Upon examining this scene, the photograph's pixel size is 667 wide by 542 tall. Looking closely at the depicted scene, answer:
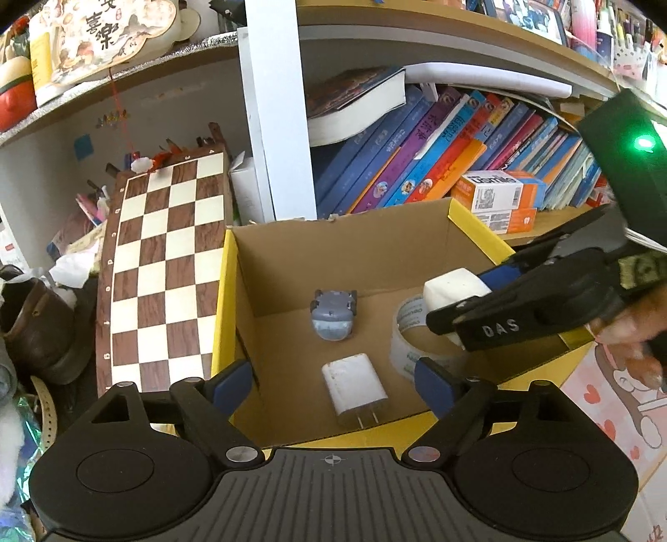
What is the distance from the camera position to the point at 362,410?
0.235 m

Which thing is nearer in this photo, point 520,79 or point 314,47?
point 520,79

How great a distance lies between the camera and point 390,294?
1.203 feet

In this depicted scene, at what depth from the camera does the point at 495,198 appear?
0.353 m

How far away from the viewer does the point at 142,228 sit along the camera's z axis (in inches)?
10.64

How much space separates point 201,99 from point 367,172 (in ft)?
1.061

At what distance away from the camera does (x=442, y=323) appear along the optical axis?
0.664ft

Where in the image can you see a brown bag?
[37,325]

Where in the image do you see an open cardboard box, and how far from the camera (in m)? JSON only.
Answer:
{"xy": [223, 300], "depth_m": 0.200}

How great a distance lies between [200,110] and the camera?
1.418 feet

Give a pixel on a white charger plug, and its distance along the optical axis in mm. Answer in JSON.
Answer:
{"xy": [354, 388], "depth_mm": 243}

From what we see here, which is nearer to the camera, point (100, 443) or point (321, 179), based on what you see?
point (100, 443)

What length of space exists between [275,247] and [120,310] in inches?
6.46

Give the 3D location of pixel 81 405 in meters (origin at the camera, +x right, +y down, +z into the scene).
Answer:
(-0.237, 0.110, 0.204)

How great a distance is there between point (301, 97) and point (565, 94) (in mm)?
310

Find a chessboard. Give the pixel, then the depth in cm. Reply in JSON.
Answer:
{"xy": [166, 267], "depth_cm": 25.6}

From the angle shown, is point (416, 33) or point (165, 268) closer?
point (165, 268)

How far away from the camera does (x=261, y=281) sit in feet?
1.037

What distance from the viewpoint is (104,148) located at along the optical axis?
0.416 m

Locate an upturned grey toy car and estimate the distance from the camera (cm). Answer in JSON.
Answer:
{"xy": [333, 315], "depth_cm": 27.9}

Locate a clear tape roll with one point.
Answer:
[410, 338]

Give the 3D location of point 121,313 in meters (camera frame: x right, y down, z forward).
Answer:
(-0.196, 0.023, 0.238)

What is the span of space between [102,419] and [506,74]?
373 millimetres
